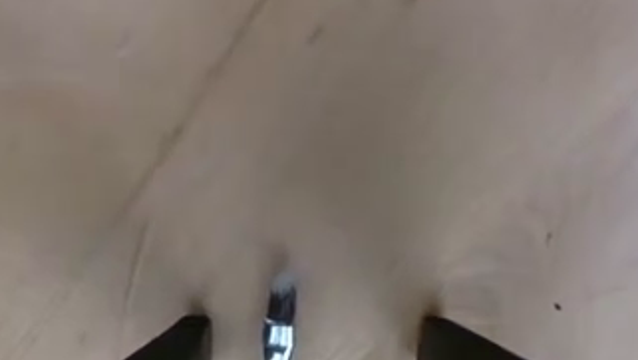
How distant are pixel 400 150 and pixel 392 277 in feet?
0.062

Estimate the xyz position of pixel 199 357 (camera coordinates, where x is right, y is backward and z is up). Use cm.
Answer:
(-1.7, -8.8, -2.5)

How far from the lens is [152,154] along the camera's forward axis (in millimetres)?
81

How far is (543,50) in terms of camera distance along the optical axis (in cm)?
8.0

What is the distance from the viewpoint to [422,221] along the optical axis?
88mm

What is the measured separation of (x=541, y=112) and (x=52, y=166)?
0.062 metres

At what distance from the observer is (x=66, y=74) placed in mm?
76

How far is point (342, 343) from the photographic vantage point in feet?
0.313

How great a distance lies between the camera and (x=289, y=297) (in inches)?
3.60

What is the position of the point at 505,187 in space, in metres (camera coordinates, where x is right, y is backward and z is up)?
(0.024, -0.087, -0.001)

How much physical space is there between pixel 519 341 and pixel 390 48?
4.9 centimetres

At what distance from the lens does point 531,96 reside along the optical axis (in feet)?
0.271

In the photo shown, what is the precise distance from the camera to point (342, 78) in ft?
0.261

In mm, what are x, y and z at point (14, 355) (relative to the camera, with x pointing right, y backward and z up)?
(-46, -92, -26)

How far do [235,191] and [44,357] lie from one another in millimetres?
40

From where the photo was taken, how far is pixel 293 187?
0.085 metres

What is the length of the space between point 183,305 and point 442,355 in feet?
0.124
